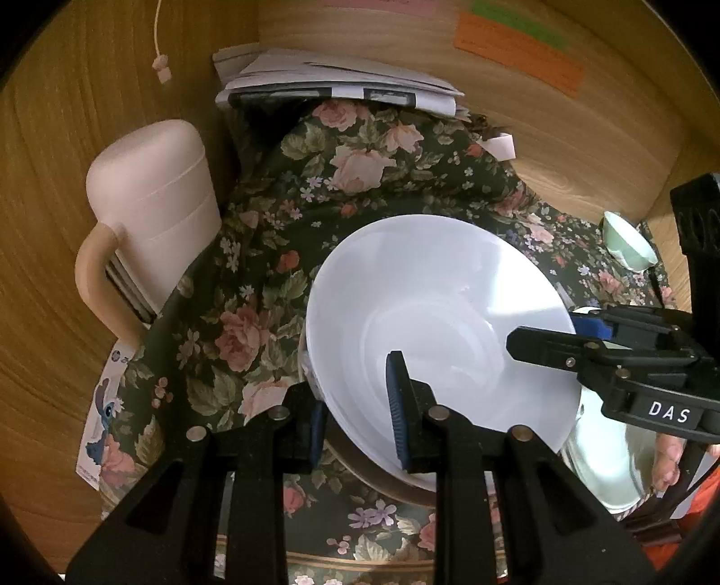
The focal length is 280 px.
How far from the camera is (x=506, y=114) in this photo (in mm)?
301

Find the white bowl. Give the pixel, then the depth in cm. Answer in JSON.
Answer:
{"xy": [431, 315], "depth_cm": 15.6}

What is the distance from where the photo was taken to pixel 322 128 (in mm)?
212

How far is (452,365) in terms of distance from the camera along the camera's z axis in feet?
0.476

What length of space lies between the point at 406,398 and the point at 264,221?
0.742ft

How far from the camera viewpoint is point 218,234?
16.7 centimetres

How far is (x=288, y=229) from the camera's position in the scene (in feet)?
0.858

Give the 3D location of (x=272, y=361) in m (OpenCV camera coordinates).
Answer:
(-0.060, 0.048, 0.176)

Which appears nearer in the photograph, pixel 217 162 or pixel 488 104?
pixel 217 162

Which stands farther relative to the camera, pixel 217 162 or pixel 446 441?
pixel 217 162

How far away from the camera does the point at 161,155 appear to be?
10.1cm

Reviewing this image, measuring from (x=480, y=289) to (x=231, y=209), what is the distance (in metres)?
0.195

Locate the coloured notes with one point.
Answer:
(517, 49)

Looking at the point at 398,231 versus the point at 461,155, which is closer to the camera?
the point at 398,231

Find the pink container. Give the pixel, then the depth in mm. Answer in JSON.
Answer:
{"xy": [153, 215], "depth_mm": 111}

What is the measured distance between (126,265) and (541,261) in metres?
0.400

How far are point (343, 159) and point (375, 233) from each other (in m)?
0.137

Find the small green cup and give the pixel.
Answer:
[627, 244]

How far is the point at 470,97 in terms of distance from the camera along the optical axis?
11.54 inches

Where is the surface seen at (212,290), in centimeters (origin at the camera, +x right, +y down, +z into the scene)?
(-9.8, 0.0, 16.4)

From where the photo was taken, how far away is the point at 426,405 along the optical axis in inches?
3.26
